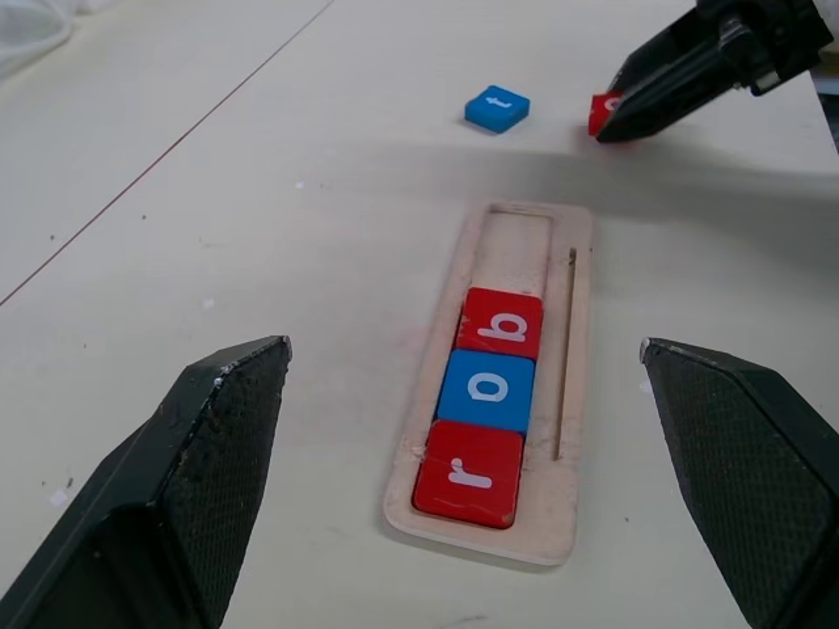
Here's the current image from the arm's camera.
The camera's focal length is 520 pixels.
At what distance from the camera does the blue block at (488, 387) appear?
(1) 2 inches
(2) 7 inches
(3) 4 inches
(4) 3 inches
(2)
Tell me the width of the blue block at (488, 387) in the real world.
1 inch
